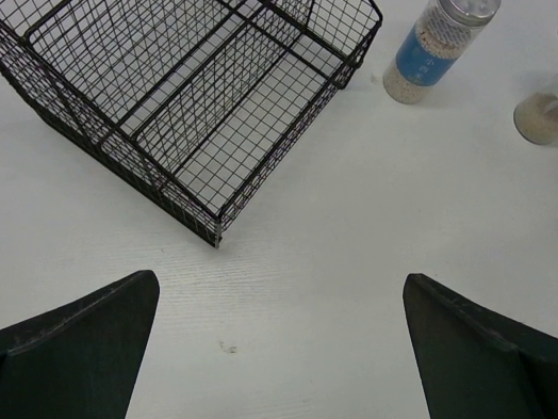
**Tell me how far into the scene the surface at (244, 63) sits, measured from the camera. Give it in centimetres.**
Its depth is about 49.1 cm.

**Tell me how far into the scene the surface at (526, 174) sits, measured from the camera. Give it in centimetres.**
Its depth is about 50.1 cm.

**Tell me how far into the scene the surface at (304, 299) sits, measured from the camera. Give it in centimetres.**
Its depth is about 42.1 cm.

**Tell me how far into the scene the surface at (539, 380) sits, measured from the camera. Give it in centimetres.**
Its depth is about 6.4 cm.

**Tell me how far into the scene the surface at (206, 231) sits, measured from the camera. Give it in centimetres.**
Its depth is about 39.7 cm.

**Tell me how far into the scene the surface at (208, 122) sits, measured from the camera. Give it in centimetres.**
Its depth is about 46.2 cm.

